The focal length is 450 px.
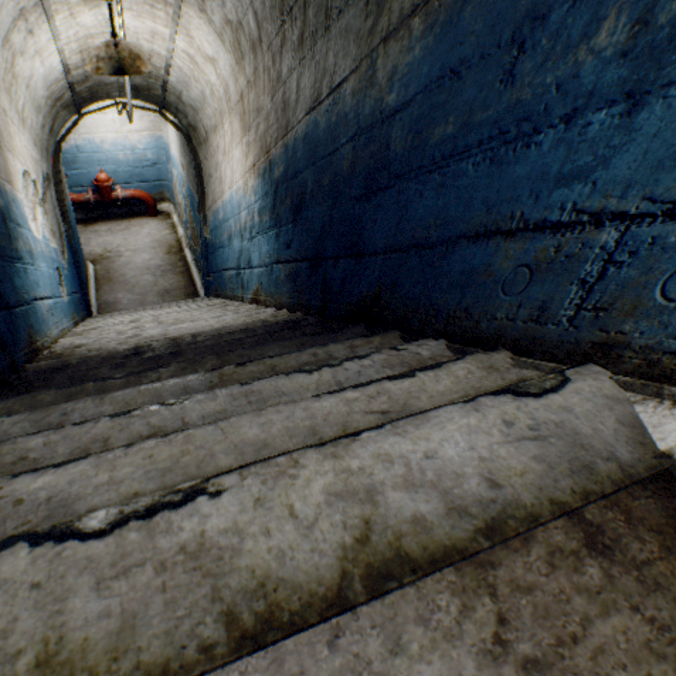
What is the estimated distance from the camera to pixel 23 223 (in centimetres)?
294

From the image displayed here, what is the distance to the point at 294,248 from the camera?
300cm

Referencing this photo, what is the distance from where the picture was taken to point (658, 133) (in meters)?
0.95

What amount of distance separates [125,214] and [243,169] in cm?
596

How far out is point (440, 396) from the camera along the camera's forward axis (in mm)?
1298

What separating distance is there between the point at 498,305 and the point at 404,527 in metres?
0.86

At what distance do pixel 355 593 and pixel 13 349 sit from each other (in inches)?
93.2

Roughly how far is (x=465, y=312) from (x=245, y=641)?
3.97 ft

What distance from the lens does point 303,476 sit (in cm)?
86

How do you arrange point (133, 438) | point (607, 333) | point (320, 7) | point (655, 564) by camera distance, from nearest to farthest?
point (655, 564) < point (607, 333) < point (133, 438) < point (320, 7)

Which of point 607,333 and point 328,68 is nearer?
point 607,333

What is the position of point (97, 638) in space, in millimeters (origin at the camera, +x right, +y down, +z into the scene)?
(-334, 408, 638)

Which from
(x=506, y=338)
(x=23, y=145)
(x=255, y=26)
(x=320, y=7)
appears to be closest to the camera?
(x=506, y=338)

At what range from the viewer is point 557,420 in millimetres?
1055

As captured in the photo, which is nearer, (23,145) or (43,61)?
(43,61)

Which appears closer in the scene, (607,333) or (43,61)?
(607,333)

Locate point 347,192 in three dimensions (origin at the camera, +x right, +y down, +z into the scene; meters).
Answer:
(0.04, -0.72, 2.16)

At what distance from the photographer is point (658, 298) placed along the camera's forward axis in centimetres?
105

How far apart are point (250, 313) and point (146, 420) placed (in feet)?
7.65

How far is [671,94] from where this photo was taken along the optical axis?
3.00 ft

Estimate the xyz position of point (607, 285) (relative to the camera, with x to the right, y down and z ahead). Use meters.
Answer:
(0.63, -0.13, 1.14)

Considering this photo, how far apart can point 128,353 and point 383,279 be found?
1.44 metres

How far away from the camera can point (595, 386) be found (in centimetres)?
115
